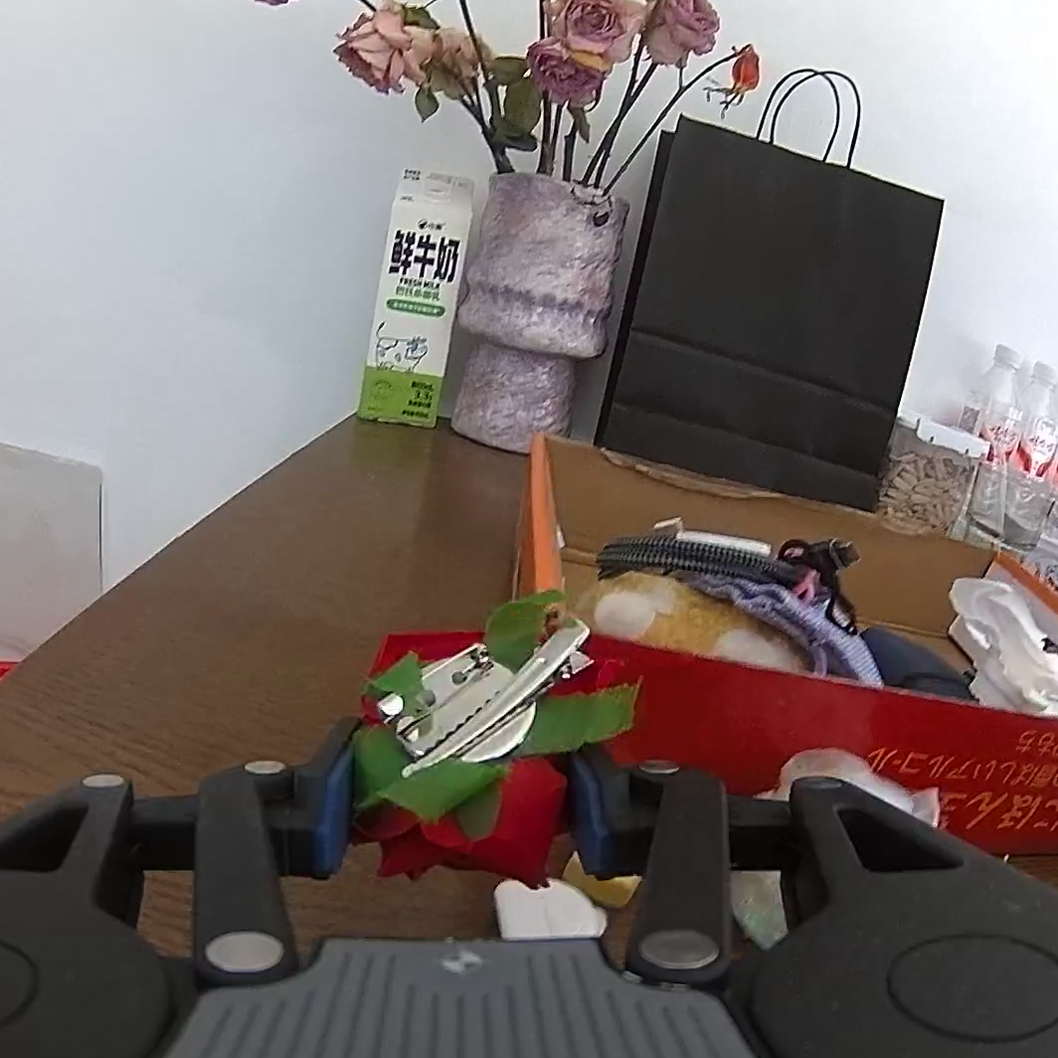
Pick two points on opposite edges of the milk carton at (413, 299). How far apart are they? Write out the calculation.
Physical span: about 7.0 cm
Edges: (378, 293), (455, 306)
Span in pixels = sqrt((455 - 378)^2 + (306 - 293)^2) = 78 px
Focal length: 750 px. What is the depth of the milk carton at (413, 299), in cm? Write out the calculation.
Depth = focal length * physical span / span in pixels = 750 * 7.0 / 78 = 67.3 cm
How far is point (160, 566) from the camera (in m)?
0.346
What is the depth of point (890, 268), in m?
0.532
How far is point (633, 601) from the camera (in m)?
0.281
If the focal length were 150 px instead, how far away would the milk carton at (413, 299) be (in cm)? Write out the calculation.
Depth = focal length * physical span / span in pixels = 150 * 7.0 / 78 = 13.5 cm
